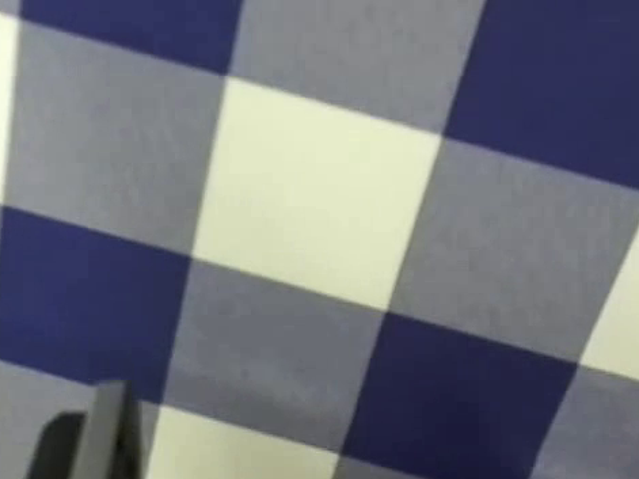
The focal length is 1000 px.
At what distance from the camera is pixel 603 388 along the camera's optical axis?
0.234m

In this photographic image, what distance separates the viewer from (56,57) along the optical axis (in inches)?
8.16

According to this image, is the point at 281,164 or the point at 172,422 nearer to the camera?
the point at 281,164

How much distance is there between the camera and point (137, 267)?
22.7cm

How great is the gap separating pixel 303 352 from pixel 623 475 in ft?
0.272

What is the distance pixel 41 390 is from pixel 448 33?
0.423 ft

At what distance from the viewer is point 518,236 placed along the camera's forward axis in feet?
0.721

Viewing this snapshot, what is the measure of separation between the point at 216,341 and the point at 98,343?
2.9cm

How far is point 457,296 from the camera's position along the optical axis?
22.7 cm

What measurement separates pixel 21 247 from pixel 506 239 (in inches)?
4.31

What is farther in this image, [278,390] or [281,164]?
[278,390]

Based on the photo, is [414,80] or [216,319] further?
[216,319]

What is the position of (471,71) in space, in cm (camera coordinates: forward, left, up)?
(20.5, -3.0, 3.3)

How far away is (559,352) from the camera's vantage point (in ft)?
0.759

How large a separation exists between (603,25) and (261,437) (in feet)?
0.399

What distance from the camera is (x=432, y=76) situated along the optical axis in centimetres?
20.6

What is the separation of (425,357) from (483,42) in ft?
0.239

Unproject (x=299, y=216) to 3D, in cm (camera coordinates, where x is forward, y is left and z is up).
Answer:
(22.0, 0.5, 0.5)

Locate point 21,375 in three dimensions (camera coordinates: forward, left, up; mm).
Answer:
(241, 75, -34)

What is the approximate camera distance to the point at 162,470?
9.89 inches

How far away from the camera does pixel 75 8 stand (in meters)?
0.203
